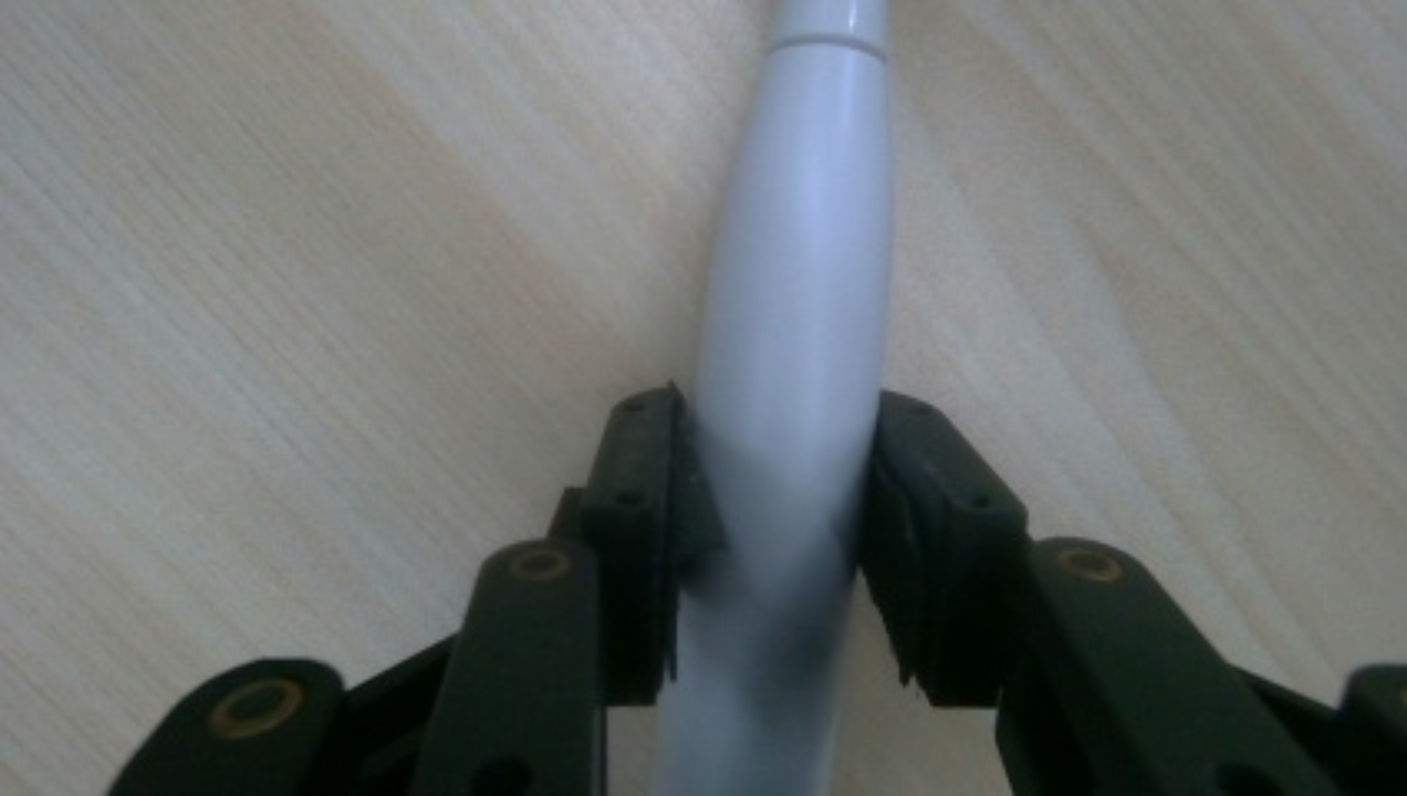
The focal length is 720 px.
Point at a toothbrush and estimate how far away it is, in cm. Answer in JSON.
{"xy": [798, 290], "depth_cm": 8.0}
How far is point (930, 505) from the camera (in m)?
0.075
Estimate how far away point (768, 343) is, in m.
0.080
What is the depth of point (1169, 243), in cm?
11.3
